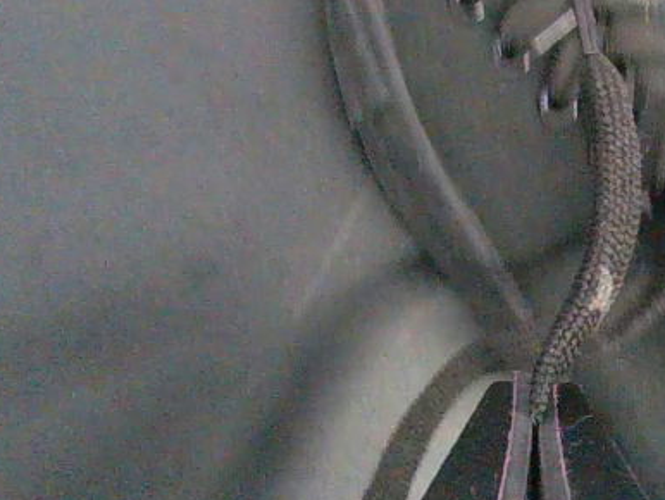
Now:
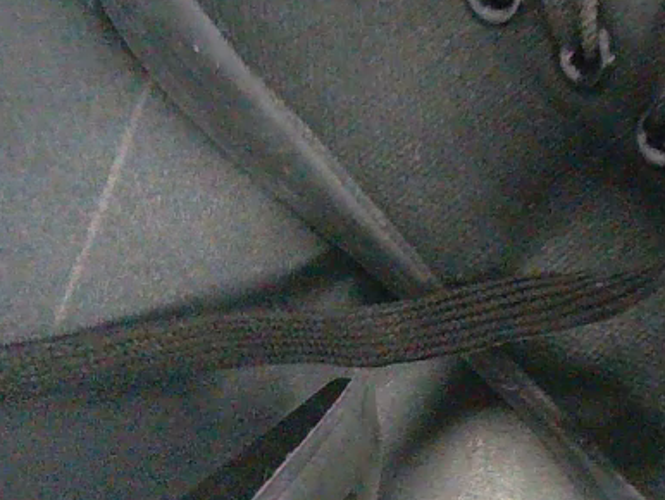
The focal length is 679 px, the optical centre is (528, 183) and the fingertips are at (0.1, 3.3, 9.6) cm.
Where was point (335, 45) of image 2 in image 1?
[503, 172]
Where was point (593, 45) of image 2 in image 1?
[662, 189]
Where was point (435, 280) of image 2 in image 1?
[532, 323]
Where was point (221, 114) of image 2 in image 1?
[418, 202]
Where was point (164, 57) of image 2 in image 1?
[395, 165]
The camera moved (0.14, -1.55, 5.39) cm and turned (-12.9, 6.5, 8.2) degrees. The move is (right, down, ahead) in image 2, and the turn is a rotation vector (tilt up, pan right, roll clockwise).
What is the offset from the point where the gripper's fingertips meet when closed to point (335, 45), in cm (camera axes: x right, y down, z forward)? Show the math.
In image 1: (503, 172)
Lens distortion: small
Without the rotation = (503, 172) rotated by (12.9, -6.5, -8.2) degrees = (411, 25)
Disparity in x = 411 - 335 = 76 px
Pixels from centre = 411 - 528 = -117 px
Depth = (focal length * move right - pixels from centre * move ahead) / disparity = (679 * 0.14 - (-117) * 5.39) / 76 = (95.06 - (-630.63)) / 76 = 725.69 / 76 = 9.5 cm
Right of the camera = (x - centre x) * depth / focal length = (335 - 528) * 9.5 / 679 = -2.7 cm
Down from the camera = (y - centre y) * depth / focal length = (45 - 183) * 9.5 / 679 = -1.9 cm
From the fingertips = (right, down, depth) - fingertips = (-2.7, -1.9, 9.5) - (0.1, 3.3, 9.6) = (-2.8, -5.2, -0.1) cm
Would closing now pinch that exact spot? no
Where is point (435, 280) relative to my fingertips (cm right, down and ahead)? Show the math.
In image 1: (532, 323)
Lens distortion: small
Without the rotation = (532, 323) rotated by (12.9, -6.5, -8.2) degrees = (464, 172)
Disparity in y = 172 - 280 = -108 px
Pixels from centre = 172 - 183 = -11 px
Depth = (focal length * move down - pixels from centre * move ahead) / disparity = (679 * (-1.55) - (-11) * 5.39) / (-108) = (-1052.45 - (-59.29)) / (-108) = -993.16 / (-108) = 9.2 cm
Right of the camera = (x - centre x) * depth / focal length = (435 - 528) * 9.2 / 679 = -1.3 cm
Down from the camera = (y - centre y) * depth / focal length = (280 - 183) * 9.2 / 679 = 1.3 cm
From the fingertips = (right, down, depth) - fingertips = (-1.3, 1.3, 9.2) - (0.1, 3.3, 9.6) = (-1.4, -2.0, -0.4) cm
Would closing now pinch that exact spot? no
